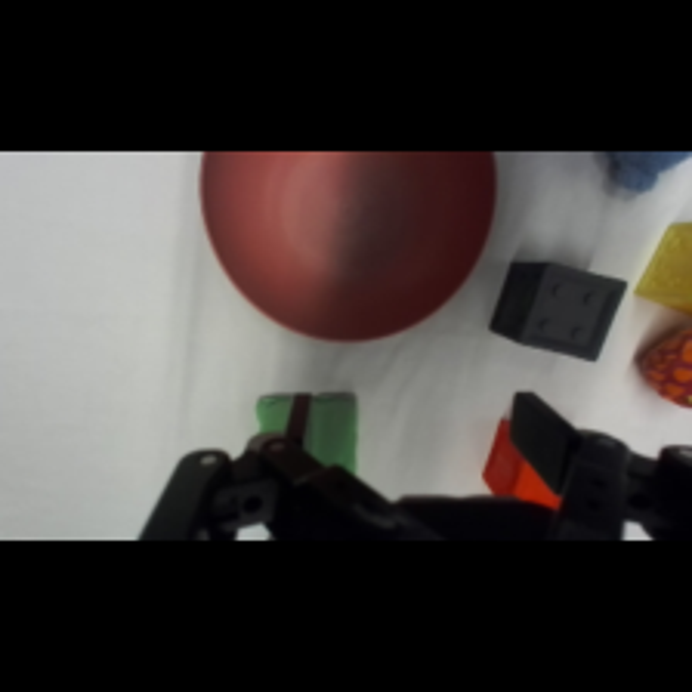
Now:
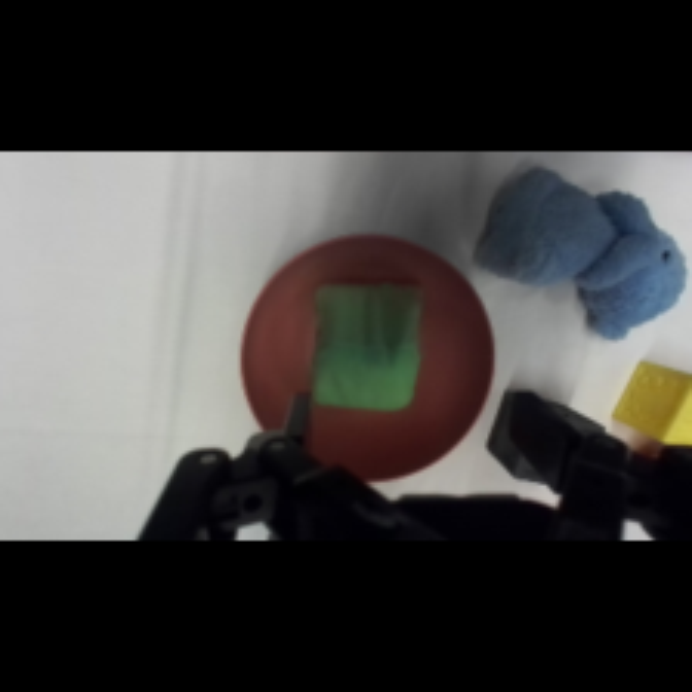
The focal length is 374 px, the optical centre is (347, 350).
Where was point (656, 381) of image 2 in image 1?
[688, 241]
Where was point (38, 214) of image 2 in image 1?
out of view
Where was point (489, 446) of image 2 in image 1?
[492, 327]
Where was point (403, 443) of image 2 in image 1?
[392, 309]
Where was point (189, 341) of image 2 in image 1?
[154, 205]
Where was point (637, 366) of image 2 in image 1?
[666, 231]
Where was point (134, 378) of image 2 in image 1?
[96, 250]
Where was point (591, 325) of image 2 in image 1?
[613, 177]
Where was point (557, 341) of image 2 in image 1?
[573, 202]
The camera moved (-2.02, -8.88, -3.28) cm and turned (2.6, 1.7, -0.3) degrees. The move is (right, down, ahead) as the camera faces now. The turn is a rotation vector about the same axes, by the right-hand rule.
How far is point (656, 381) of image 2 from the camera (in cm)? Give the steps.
In image 1: (688, 241)
Lens distortion: small
With the camera's turn undone = (688, 241) rotated by (-2.6, -1.7, 0.3) degrees = (665, 263)
Shift in y = 263 - 381 = -118 px
Pixels from centre = 263 - 350 = -87 px
Depth = (focal length * move down - pixels from centre * move ahead) / shift = (374 * (-8.88) - (-87) * (-3.28)) / (-118) = (-3321.12 - 285.36) / (-118) = -3606.48 / (-118) = 30.6 cm
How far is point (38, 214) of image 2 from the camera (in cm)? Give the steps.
In image 1: out of view, so can't triangulate
Depth: about 28.9 cm
